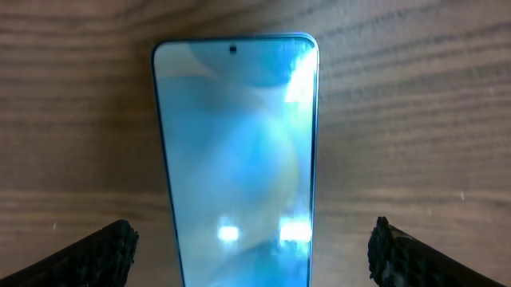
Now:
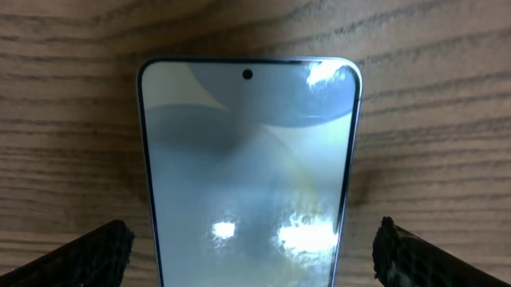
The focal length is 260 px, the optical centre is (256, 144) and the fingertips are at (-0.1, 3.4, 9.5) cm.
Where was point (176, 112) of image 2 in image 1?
[182, 82]
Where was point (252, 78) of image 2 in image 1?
[237, 52]
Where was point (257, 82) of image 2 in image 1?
[240, 55]
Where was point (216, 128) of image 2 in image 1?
[213, 94]
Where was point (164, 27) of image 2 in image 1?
[169, 18]
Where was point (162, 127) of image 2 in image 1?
[173, 98]
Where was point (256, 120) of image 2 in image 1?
[242, 87]
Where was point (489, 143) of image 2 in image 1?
[424, 97]
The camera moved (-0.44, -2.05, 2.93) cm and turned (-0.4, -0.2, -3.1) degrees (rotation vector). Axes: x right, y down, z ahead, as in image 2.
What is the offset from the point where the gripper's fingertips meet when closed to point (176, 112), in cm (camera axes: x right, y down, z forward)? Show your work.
Match in image 1: (182, 82)
Lens distortion: small
Without the rotation = (182, 82) rotated by (0.4, 0.2, 3.1) degrees = (186, 76)
Shift in y = 76 − 112 = -36 px
Pixels from centre = 76 − 144 = -68 px
Depth = (focal length × move down − pixels from centre × move ahead) / shift = (260 × (-2.05) − (-68) × 2.93) / (-36) = (-533 − (-199.24)) / (-36) = -333.76 / (-36) = 9.3 cm
Right of the camera = (x − centre x) × depth / focal length = (176 − 256) × 9.3 / 260 = -2.9 cm
Down from the camera = (y − centre y) × depth / focal length = (112 − 144) × 9.3 / 260 = -1.1 cm
From the fingertips = (right, down, depth) − fingertips = (-2.9, -1.1, 9.3) − (-0.1, 3.4, 9.5) = (-2.8, -4.5, -0.2) cm
Between the fingers? no
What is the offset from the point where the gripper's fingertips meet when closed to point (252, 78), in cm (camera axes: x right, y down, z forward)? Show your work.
Match in image 1: (237, 52)
Lens distortion: small
Without the rotation = (237, 52) rotated by (0.4, 0.2, 3.1) degrees = (243, 49)
Shift in y = 49 − 78 = -29 px
Pixels from centre = 49 − 144 = -95 px
Depth = (focal length × move down − pixels from centre × move ahead) / shift = (260 × (-2.05) − (-95) × 2.93) / (-29) = (-533 − (-278.35)) / (-29) = -254.65 / (-29) = 8.8 cm
Right of the camera = (x − centre x) × depth / focal length = (252 − 256) × 8.8 / 260 = -0.1 cm
Down from the camera = (y − centre y) × depth / focal length = (78 − 144) × 8.8 / 260 = -2.2 cm
From the fingertips = (right, down, depth) − fingertips = (-0.1, -2.2, 8.8) − (-0.1, 3.4, 9.5) = (0.0, -5.6, -0.7) cm
Between the fingers? no
